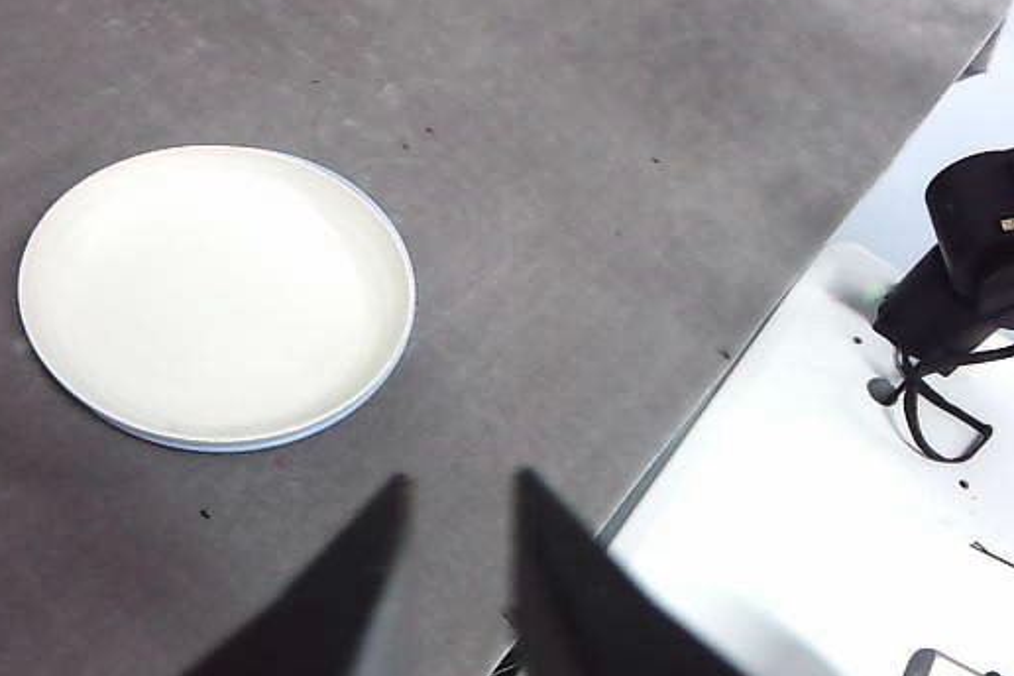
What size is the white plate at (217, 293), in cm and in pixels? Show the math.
Physical span ≈ 20.8 cm
Edges: (18, 297), (413, 297)
Apparent span = 413 − 18 = 395 px
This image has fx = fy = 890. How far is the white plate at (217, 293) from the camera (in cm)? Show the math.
Distance from the camera = focal length × physical span ÷ apparent span = 890 × 20.8 ÷ 395 = 46.9 cm
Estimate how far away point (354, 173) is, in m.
0.58
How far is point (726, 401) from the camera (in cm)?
53.9
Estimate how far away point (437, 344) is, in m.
0.52
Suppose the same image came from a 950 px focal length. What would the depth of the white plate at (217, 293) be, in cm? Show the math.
Distance from the camera = focal length × physical span ÷ apparent span = 950 × 20.8 ÷ 395 = 50.0 cm
